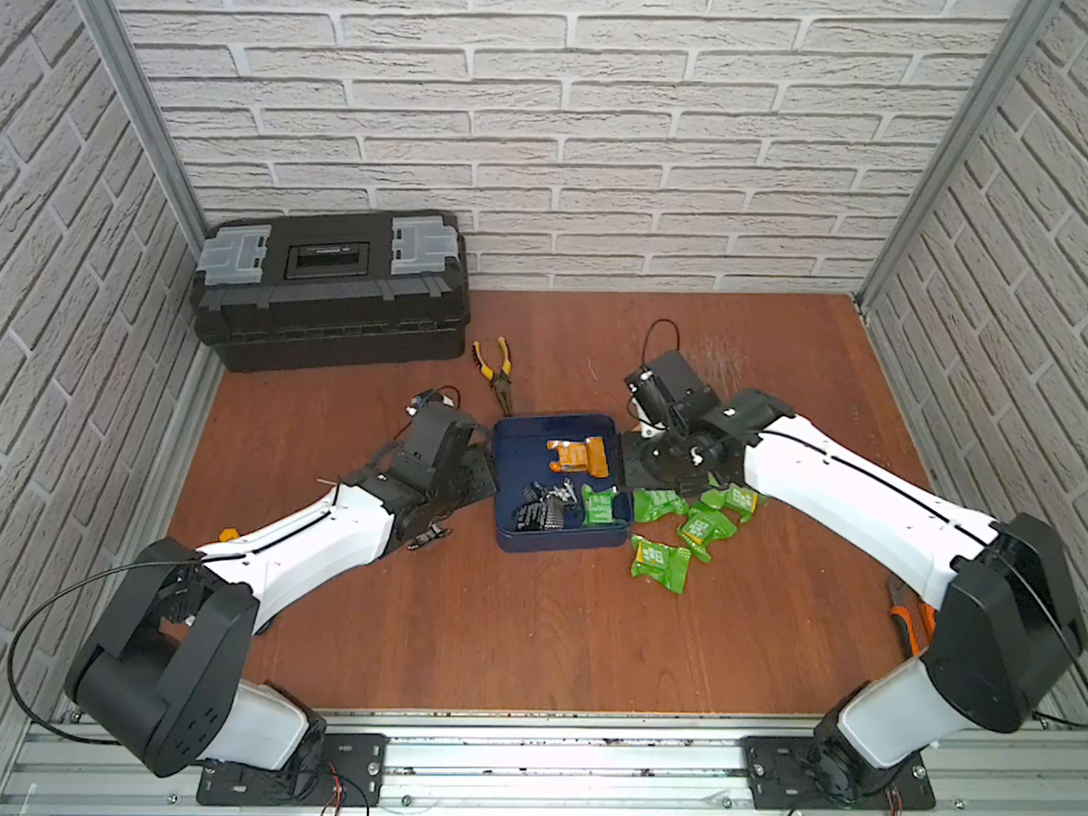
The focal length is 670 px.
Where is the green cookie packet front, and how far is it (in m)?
(701, 527), 0.927 m
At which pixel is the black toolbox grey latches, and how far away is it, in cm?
(347, 287), 99.9 cm
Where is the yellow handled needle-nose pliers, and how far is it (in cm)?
(501, 379), 110.3 cm
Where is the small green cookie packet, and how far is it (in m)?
(600, 505), 0.942 m
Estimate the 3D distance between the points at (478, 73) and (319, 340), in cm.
45.6
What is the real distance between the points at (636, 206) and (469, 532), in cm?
59.8
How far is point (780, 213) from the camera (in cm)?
113.8
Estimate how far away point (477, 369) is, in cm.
111.2
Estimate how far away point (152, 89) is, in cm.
96.3
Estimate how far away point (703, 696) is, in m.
0.81
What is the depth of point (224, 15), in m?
0.89
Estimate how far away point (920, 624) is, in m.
0.86
